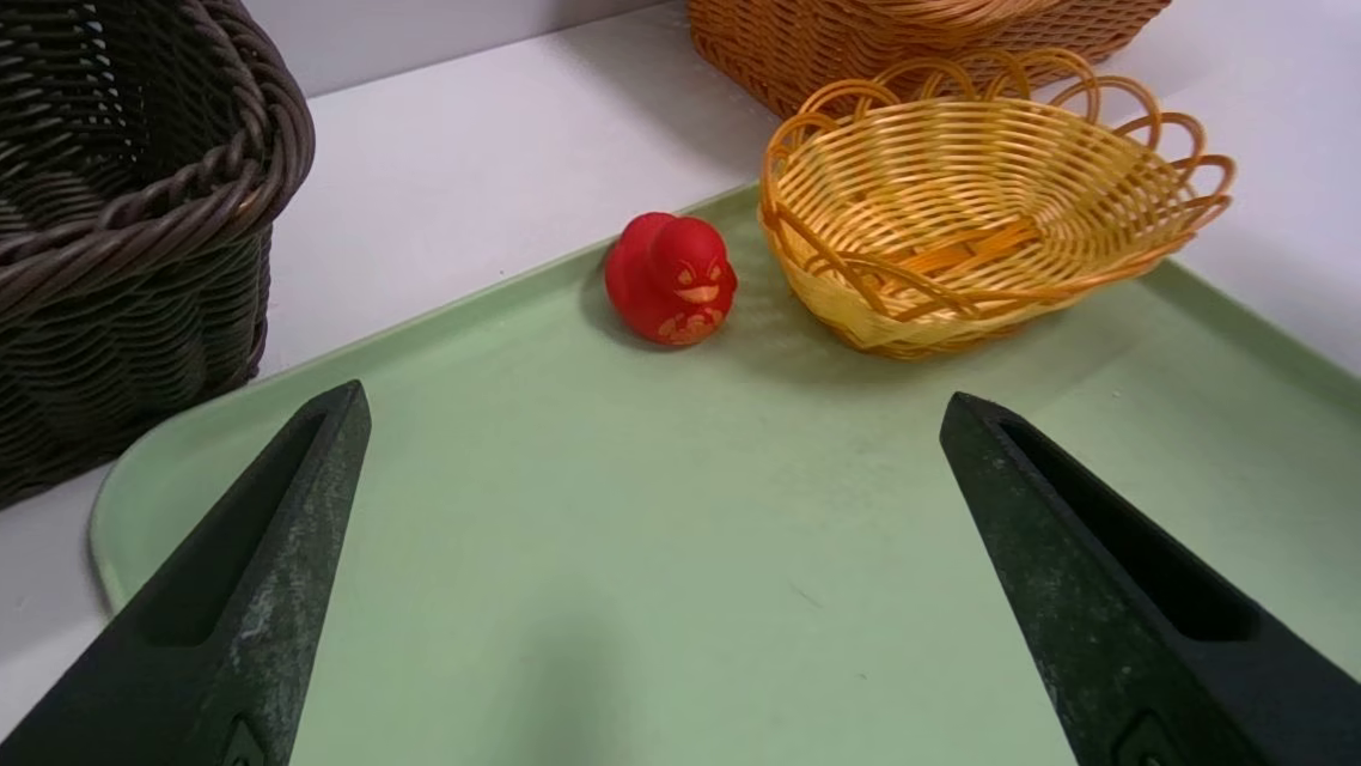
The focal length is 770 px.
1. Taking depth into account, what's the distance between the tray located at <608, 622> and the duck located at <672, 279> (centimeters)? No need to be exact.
11 centimeters.
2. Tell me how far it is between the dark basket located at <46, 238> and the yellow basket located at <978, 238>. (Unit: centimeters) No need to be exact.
30 centimeters.
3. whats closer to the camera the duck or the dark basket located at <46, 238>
The dark basket.
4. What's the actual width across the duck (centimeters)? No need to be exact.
5 centimeters.
